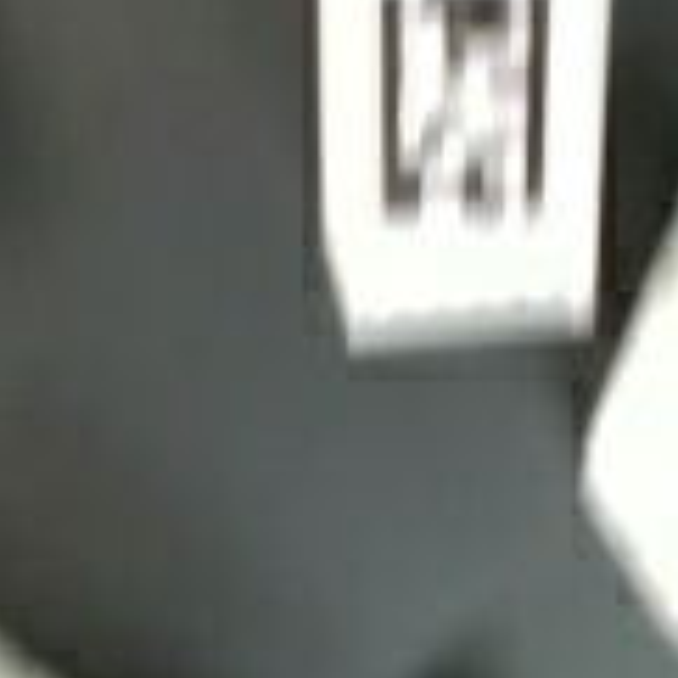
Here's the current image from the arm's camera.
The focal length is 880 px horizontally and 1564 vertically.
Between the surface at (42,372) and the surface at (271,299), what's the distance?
That's roughly 3.5 cm.
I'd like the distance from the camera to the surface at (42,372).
Roughly 13.5 cm from the viewpoint.
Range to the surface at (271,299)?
I'd say 13.7 cm.
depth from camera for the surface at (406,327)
About 14.1 cm.
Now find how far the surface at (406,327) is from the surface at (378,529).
Straight line: 2.0 cm.
